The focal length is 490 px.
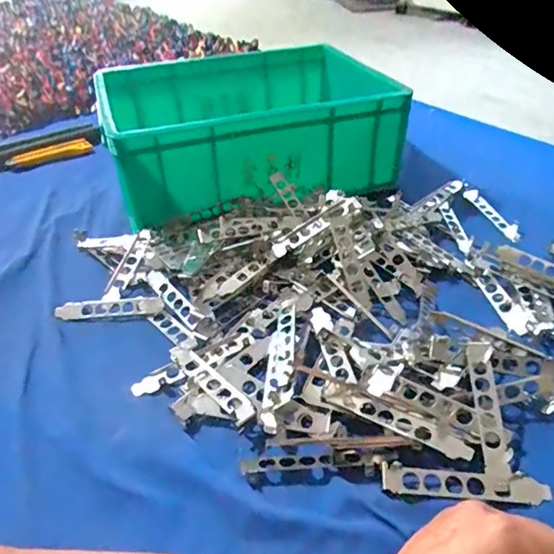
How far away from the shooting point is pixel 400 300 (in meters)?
0.54

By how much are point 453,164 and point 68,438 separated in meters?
0.70

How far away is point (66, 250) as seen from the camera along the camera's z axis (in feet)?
2.12

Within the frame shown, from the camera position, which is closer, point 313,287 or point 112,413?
point 112,413

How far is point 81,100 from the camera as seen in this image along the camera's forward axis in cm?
110.5

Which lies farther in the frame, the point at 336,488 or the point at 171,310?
the point at 171,310

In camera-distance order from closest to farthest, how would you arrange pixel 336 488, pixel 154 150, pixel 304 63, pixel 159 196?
pixel 336 488 → pixel 154 150 → pixel 159 196 → pixel 304 63

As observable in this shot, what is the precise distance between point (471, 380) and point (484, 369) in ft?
0.05

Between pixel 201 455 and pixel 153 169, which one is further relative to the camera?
pixel 153 169

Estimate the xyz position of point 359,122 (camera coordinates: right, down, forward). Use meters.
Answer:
(0.110, -0.207, 0.660)

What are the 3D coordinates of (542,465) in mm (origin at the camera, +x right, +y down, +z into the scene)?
(203, 144, 377)

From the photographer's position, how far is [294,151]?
0.66 metres

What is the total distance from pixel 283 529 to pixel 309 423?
8.7cm

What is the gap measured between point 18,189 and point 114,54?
0.80 m

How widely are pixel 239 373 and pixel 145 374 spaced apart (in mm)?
91

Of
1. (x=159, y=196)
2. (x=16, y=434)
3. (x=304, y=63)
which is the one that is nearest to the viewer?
(x=16, y=434)

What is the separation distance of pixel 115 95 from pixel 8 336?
1.481ft

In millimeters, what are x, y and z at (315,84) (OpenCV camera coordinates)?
(68, -346, 884)

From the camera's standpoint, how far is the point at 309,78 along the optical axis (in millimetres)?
879

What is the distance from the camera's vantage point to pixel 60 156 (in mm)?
897

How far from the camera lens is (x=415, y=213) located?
0.65 metres

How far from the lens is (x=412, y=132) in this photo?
0.88 meters

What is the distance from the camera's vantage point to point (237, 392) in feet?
1.40
